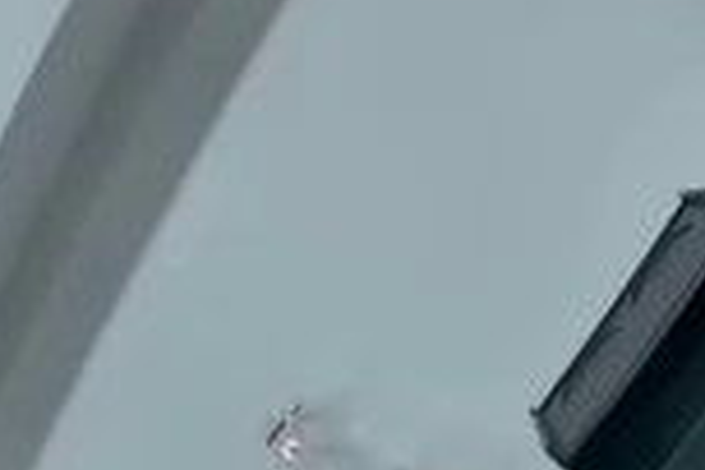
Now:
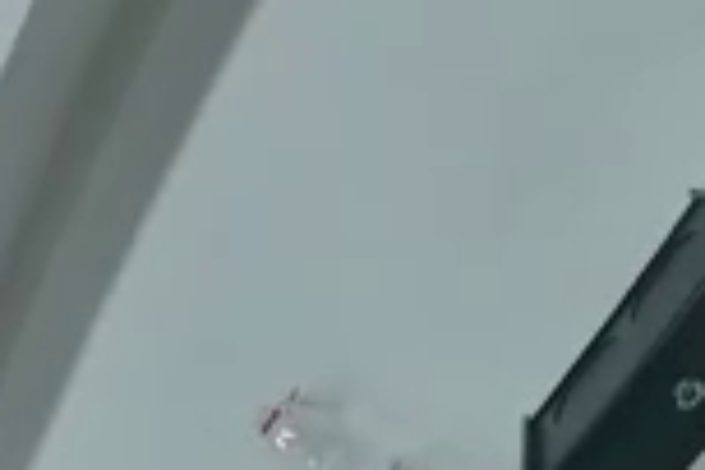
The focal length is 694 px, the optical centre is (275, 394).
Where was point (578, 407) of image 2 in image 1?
[588, 392]
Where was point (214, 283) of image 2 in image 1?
[220, 296]
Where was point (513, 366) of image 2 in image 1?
[510, 372]
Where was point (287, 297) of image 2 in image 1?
[293, 309]
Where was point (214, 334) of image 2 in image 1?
[219, 346]
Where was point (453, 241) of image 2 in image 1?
[452, 254]
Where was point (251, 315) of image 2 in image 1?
[256, 327]
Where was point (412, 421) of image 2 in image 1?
[414, 428]
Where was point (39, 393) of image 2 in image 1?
[37, 409]
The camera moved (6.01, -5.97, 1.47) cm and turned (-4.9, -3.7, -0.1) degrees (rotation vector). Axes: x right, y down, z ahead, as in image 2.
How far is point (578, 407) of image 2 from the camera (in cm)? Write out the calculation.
In image 1: (588, 392)
Lens distortion: too large to triangulate
Depth ≈ 48.8 cm
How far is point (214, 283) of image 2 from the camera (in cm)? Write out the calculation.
In image 1: (220, 296)
Lens distortion: small
Without the rotation = (220, 296) rotated by (4.9, 3.7, 0.1) degrees = (265, 235)
Disparity in x = 265 - 214 = 51 px
Pixels from centre = 265 - 275 = -10 px
Depth = (focal length × move right - pixels from centre × move ahead) / disparity = (694 × 6.01 - (-10) × 1.47) / 51 = (4170.94 - (-14.7)) / 51 = 4185.64 / 51 = 82.1 cm
